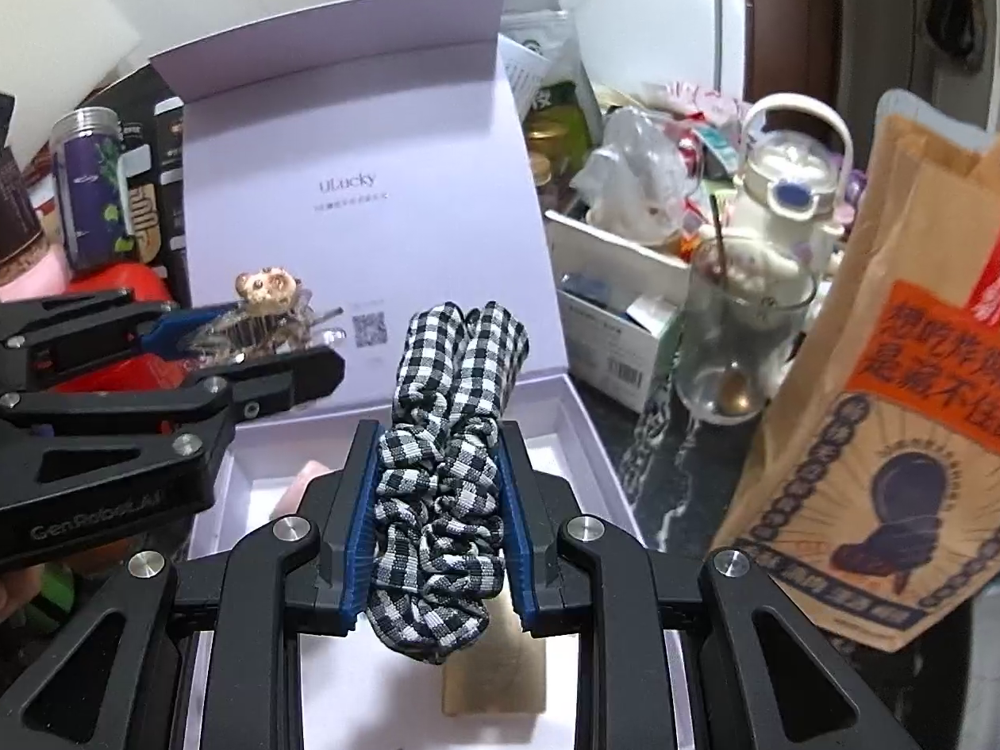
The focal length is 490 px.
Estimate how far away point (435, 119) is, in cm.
28.8
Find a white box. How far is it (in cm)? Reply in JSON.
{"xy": [389, 91], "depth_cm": 28.9}
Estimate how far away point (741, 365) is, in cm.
27.0
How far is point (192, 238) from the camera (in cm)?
28.2
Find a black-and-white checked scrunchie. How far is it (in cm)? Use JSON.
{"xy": [437, 567], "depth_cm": 8.5}
